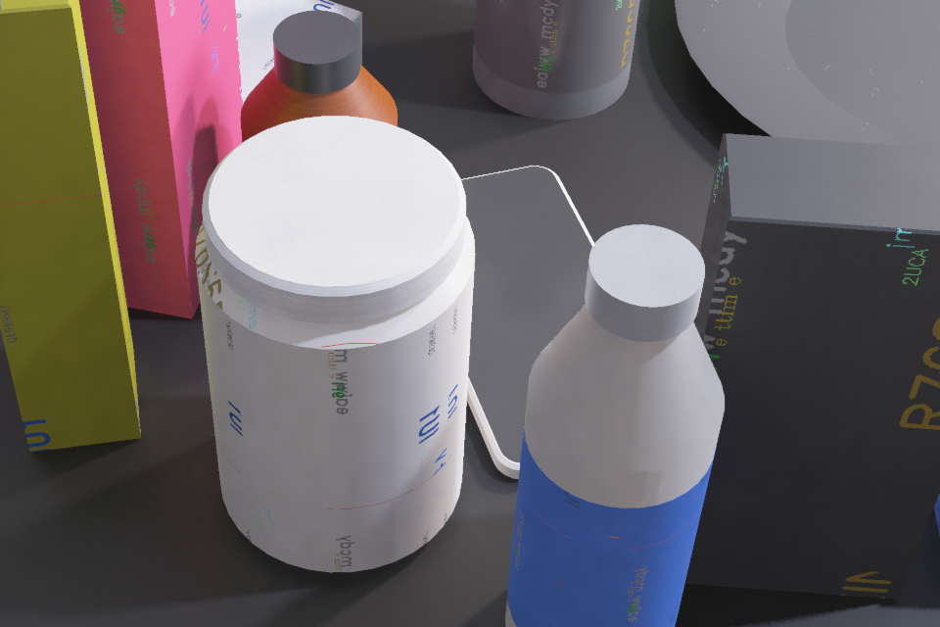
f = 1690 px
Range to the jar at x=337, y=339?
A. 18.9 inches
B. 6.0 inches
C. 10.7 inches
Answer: A. 18.9 inches
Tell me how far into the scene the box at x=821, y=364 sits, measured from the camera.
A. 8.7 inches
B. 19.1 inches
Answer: B. 19.1 inches
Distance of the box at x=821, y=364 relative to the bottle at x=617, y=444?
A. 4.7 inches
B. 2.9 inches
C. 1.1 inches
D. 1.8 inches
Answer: B. 2.9 inches
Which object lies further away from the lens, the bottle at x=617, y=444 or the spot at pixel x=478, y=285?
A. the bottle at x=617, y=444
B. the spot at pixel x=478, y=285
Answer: B. the spot at pixel x=478, y=285
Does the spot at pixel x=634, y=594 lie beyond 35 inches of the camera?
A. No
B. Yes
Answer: A. No
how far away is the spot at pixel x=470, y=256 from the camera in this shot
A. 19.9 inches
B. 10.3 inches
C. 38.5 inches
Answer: A. 19.9 inches
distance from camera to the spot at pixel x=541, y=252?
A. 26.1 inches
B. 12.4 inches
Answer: A. 26.1 inches
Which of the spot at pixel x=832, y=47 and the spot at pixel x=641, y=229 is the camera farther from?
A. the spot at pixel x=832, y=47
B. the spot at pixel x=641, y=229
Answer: A. the spot at pixel x=832, y=47
